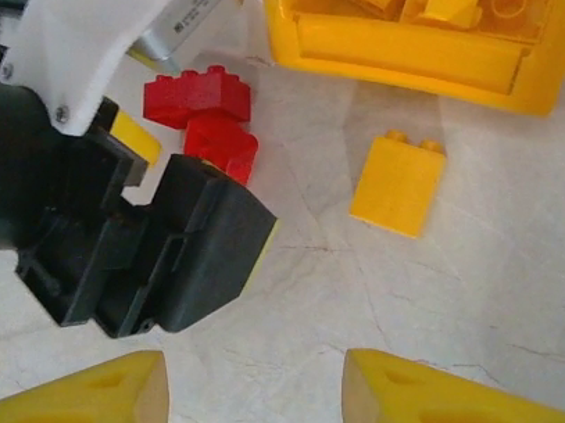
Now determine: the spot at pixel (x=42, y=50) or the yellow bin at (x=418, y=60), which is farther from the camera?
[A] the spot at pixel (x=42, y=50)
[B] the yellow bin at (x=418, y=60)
[B]
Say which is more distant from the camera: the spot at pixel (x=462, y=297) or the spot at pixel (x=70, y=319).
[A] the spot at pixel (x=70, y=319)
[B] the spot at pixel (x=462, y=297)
[B]
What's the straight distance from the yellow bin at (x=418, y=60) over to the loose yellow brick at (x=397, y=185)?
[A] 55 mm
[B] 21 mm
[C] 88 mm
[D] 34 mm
[A]
